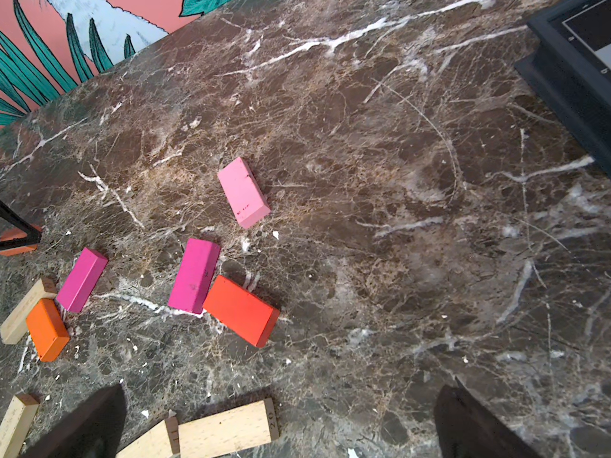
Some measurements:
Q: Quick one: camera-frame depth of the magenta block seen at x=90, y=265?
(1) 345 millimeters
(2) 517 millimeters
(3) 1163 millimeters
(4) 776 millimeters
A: (1) 345 millimeters
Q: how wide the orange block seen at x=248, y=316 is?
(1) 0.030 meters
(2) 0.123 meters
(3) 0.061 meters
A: (1) 0.030 meters
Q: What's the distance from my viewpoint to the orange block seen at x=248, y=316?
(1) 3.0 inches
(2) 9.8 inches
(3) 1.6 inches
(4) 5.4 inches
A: (2) 9.8 inches
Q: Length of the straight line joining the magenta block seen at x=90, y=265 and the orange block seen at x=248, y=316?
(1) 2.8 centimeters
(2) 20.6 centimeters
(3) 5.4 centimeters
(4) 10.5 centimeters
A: (2) 20.6 centimeters
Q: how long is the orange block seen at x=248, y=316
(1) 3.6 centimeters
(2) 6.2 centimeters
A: (2) 6.2 centimeters
